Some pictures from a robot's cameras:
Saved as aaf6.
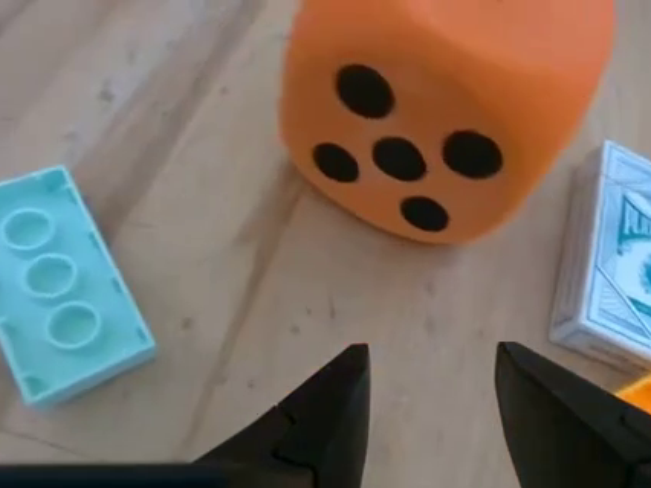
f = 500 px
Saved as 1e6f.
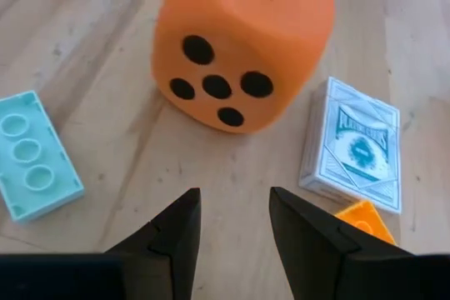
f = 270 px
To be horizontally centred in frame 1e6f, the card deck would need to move left.
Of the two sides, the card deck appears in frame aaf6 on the right.
